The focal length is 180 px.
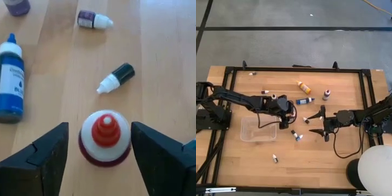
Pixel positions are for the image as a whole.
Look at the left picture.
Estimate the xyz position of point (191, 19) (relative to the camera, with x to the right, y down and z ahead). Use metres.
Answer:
(0.128, -0.109, 0.259)

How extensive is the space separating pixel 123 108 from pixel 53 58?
115 millimetres

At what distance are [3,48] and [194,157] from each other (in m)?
0.22

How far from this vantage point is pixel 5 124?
19.6cm

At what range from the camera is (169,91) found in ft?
0.70

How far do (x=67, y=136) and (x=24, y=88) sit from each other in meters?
0.14

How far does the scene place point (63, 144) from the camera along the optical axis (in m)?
0.09

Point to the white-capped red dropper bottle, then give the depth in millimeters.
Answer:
(104, 138), 92 millimeters

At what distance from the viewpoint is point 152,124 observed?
0.20 meters

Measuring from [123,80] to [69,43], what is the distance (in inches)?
3.75

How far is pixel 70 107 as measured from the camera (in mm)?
206

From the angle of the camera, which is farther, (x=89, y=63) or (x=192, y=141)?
(x=89, y=63)

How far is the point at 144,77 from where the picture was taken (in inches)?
8.75

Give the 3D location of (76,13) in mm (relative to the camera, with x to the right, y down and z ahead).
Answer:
(-34, -129, 266)

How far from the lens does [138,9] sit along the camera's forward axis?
0.875ft

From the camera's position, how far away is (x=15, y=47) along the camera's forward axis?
20.9cm

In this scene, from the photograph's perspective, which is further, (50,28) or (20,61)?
(50,28)

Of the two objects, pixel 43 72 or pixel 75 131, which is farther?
pixel 43 72
